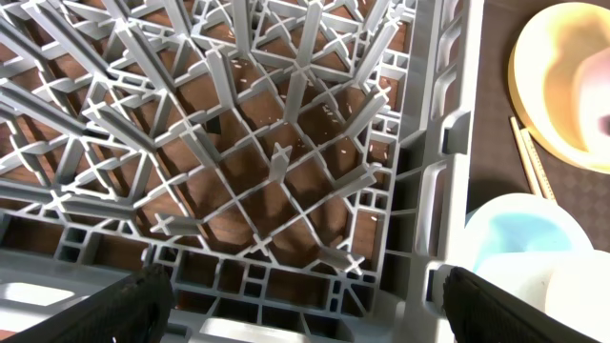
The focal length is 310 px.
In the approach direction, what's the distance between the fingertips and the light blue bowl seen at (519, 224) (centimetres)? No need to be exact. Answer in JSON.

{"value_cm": 13}

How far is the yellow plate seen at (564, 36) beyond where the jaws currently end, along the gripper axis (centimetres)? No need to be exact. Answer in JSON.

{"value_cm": 28}

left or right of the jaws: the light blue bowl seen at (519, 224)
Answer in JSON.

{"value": "right"}

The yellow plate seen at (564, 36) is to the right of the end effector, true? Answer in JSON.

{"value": true}

